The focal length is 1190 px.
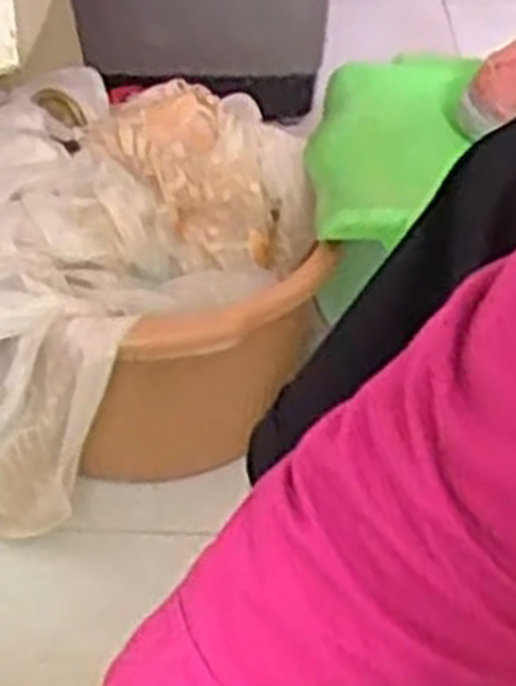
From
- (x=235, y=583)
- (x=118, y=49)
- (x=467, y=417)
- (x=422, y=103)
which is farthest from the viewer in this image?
(x=118, y=49)

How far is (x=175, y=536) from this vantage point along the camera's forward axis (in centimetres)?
102.1

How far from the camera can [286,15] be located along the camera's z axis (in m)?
1.536

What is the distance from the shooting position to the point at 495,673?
315 millimetres

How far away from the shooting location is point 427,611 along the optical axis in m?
0.314

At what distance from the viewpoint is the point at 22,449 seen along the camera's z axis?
960 millimetres

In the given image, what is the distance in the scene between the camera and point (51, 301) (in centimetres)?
91.5

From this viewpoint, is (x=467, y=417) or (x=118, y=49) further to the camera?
(x=118, y=49)

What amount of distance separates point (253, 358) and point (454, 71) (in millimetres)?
327

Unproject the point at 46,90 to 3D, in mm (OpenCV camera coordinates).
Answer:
(-198, -236, 1107)

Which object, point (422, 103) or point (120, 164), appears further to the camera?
point (422, 103)

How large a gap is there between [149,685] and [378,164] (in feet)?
2.422

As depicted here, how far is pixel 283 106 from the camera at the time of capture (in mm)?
1619

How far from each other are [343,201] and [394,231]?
0.161 ft

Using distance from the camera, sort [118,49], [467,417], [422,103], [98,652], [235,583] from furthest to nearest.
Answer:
[118,49] → [422,103] → [98,652] → [235,583] → [467,417]

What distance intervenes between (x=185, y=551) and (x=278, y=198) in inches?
12.82

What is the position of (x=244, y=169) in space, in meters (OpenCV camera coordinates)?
(-0.013, -0.150, 1.036)

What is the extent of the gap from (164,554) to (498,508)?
731 mm

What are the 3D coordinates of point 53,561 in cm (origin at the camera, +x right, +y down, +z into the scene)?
(-17.4, 18.6, 99.2)

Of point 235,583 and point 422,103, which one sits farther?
point 422,103

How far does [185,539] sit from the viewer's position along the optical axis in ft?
3.344

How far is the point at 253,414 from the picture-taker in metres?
1.165

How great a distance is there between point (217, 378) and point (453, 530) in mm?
825
